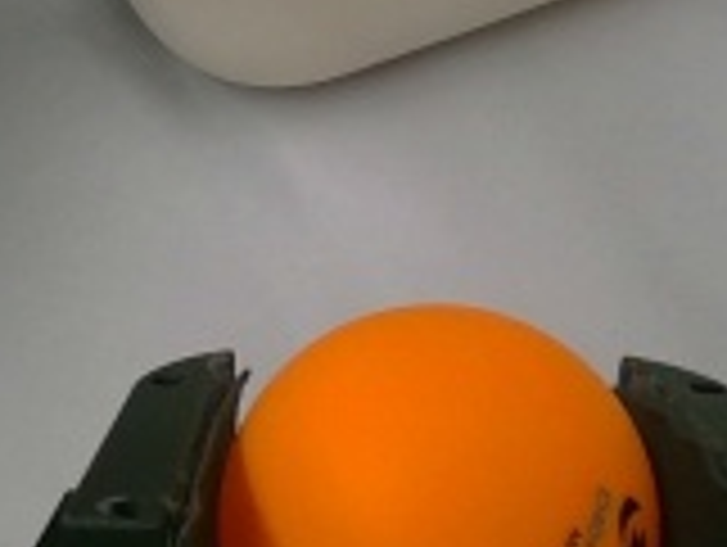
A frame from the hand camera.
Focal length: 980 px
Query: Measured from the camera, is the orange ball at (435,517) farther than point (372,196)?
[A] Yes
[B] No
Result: B
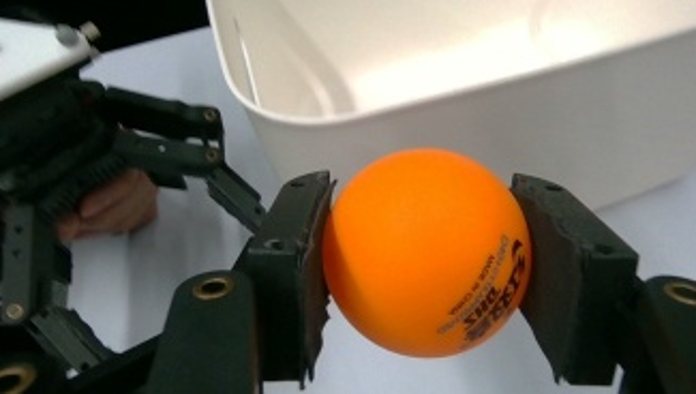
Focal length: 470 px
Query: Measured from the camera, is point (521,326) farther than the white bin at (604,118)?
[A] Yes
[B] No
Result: A
